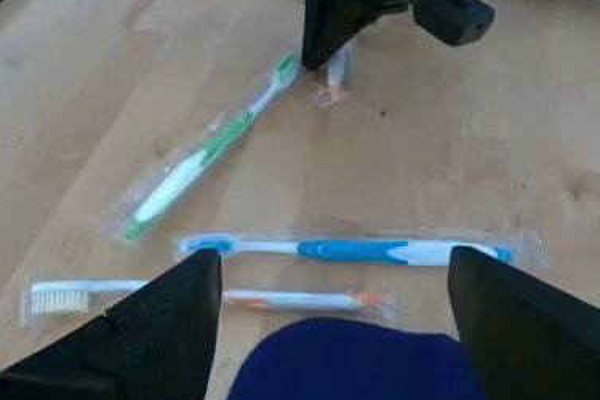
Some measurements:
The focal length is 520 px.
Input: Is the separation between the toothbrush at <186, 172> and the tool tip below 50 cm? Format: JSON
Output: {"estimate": true}
